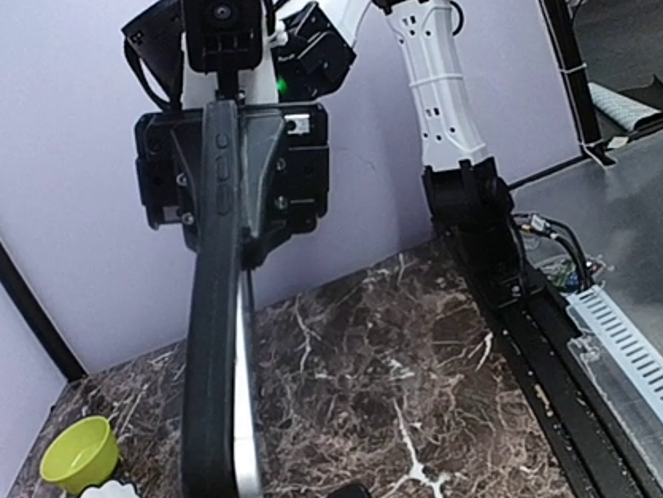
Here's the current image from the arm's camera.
Let me know the depth of the spot at (358, 180).
~83.5 cm.
Give the 3D distance separating the spot at (204, 277) and the spot at (477, 317).
~50.0 cm.
Determine the distance from the spot at (447, 147) to the spot at (414, 489).
~34.8 cm.
